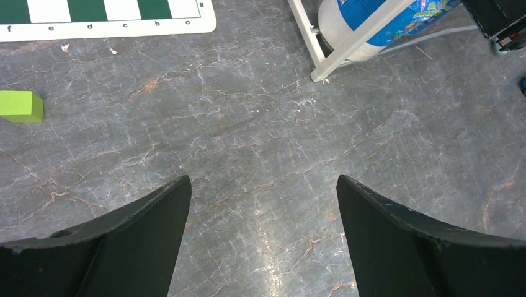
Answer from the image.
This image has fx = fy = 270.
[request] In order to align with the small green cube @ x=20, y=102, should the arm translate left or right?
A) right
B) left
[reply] B
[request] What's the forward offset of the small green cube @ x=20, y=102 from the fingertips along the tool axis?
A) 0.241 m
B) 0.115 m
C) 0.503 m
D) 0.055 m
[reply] B
